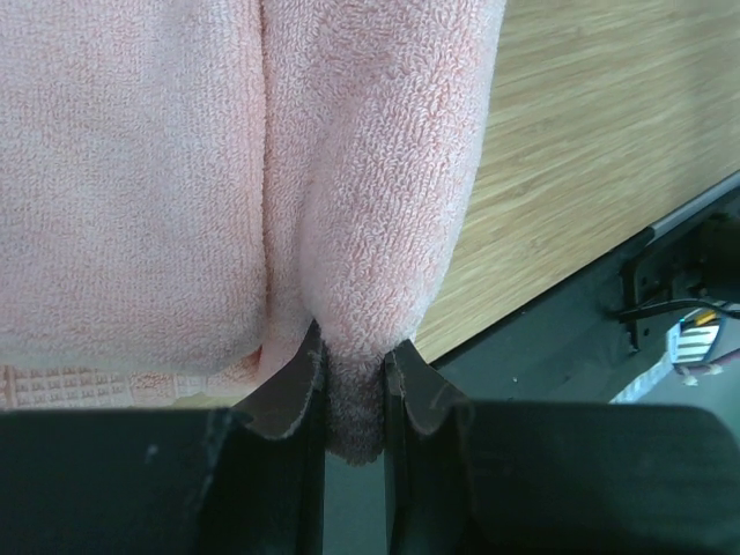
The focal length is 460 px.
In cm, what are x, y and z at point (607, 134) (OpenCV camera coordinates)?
(14.2, -8.7, 27.0)

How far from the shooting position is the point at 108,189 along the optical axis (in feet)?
0.47

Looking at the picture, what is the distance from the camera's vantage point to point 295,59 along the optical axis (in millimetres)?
137

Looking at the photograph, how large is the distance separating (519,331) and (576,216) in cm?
7.7

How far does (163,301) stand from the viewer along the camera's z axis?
0.15 metres

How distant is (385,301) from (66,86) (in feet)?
0.37

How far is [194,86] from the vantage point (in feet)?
0.45

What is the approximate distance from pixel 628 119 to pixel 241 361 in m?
0.27

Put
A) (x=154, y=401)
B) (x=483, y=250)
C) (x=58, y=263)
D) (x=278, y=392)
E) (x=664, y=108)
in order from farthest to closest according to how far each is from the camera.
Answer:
(x=664, y=108) > (x=483, y=250) > (x=154, y=401) > (x=58, y=263) > (x=278, y=392)

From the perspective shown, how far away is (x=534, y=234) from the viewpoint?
251 millimetres

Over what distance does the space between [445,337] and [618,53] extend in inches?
7.66

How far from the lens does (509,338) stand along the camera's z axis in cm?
25.4

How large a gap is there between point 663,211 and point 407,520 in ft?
1.10

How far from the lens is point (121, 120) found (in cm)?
14.0

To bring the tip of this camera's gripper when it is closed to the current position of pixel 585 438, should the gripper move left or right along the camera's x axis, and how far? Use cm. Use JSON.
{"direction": "right", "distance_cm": 1.9}

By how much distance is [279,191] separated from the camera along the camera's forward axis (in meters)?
0.15

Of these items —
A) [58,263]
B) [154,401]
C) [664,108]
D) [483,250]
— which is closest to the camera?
[58,263]

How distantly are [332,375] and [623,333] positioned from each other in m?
0.27

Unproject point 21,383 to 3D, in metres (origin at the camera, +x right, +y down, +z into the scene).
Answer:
(-0.114, 0.034, 0.146)

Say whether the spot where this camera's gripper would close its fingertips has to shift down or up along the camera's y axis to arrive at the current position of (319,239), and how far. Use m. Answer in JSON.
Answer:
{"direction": "up", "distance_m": 0.029}

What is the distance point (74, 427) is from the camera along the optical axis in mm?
33

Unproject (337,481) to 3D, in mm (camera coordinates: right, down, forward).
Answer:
(-16, 93, 209)

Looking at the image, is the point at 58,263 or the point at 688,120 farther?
the point at 688,120

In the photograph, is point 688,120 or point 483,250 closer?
point 483,250

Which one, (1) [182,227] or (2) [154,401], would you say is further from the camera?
(2) [154,401]

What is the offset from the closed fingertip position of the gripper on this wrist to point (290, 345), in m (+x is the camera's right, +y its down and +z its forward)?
(-0.024, 0.004, 0.007)

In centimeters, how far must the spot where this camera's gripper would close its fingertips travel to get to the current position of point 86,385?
9.7
